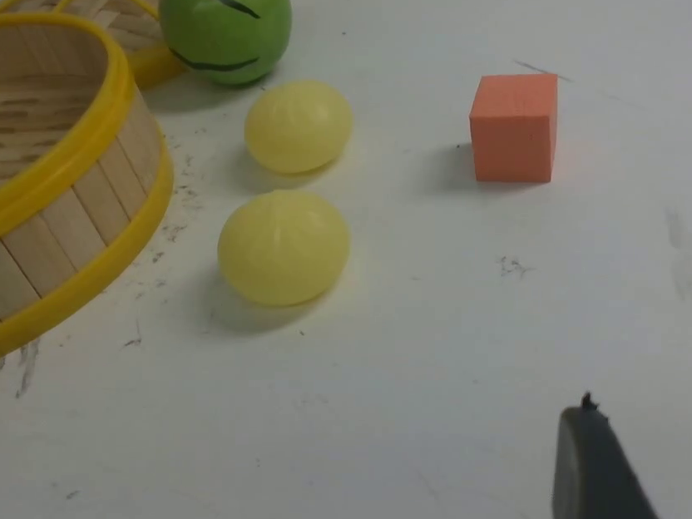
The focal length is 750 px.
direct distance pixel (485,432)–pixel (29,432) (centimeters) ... 17.4
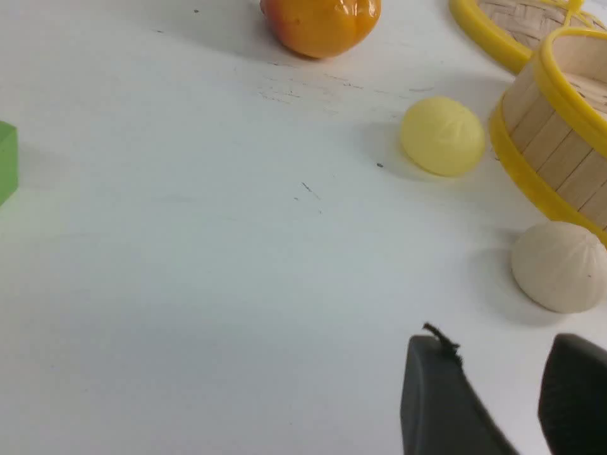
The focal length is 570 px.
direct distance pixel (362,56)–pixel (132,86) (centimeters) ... 19.9
